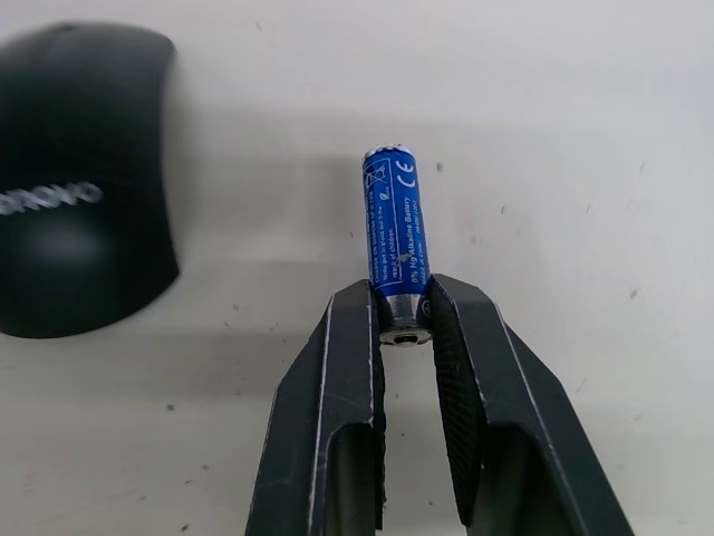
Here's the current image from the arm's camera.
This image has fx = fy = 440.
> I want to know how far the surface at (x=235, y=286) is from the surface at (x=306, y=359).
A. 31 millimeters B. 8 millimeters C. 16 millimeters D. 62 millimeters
D
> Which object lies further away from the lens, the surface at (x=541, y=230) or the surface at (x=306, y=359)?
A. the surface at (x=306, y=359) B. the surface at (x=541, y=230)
B
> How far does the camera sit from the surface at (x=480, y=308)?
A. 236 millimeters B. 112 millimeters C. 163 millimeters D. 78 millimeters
D
